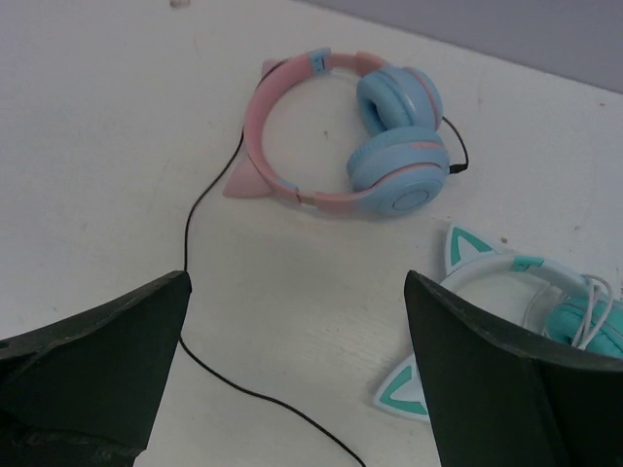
I'm wondering whether the headphones at pixel (x=399, y=170) is less wide than 40 centimeters. Answer yes or no. -> yes
Do you know how wide the ear cup at pixel (x=387, y=91) is? Use a full sentence. -> The real width of the ear cup at pixel (x=387, y=91) is roughly 7.7 centimeters.
Tell me how far it is between the ear cup at pixel (x=387, y=91) and the cat ear at pixel (x=465, y=245). Use a full sentence. -> The real-world distance between the ear cup at pixel (x=387, y=91) and the cat ear at pixel (x=465, y=245) is approximately 15.2 centimeters.
I'd like to know which is nearer the camera: the pink headband or the headphones at pixel (x=399, y=170). Use a full sentence. -> Of the two, the pink headband and the headphones at pixel (x=399, y=170), the one nearest the camera is the headphones.
